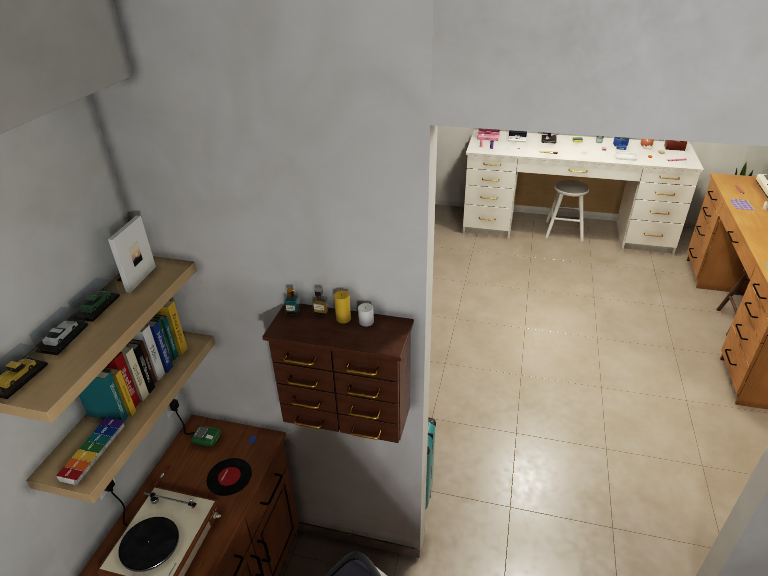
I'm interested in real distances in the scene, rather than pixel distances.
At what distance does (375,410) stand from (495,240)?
3493 mm

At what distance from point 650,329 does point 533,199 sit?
1.875m

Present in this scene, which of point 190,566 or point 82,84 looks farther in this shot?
point 190,566

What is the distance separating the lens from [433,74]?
1.441 metres

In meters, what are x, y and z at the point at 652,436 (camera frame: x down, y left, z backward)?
(0.858, -1.551, -3.278)

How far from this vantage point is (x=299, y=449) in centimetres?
247.5

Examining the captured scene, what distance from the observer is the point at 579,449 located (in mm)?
3214

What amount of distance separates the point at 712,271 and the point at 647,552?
2.502 metres

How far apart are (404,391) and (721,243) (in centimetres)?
339.3

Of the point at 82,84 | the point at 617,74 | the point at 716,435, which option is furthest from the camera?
the point at 716,435

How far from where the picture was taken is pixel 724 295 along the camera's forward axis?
14.380ft

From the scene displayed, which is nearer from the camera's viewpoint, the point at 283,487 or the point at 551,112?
the point at 551,112

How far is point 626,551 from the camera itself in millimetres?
2715

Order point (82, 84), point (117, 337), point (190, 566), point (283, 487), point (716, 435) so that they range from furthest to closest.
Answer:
1. point (716, 435)
2. point (283, 487)
3. point (190, 566)
4. point (117, 337)
5. point (82, 84)

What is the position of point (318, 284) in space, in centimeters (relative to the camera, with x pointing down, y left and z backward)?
(-1.2, 22.2, -192.4)

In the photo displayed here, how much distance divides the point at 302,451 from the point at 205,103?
4.950ft

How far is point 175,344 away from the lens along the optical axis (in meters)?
2.085

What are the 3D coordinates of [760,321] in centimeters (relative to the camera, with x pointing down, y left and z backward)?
(19.0, -213.8, -322.2)

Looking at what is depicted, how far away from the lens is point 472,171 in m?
4.883

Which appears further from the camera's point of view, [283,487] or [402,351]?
[283,487]

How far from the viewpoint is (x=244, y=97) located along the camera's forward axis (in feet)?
5.268

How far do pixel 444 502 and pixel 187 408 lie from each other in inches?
54.92

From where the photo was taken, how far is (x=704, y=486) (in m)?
2.998
